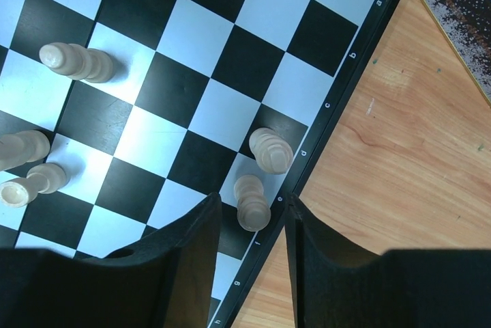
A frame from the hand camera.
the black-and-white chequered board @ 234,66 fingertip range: 0.074 m
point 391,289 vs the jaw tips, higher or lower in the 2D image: lower
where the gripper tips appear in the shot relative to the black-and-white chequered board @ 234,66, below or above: below
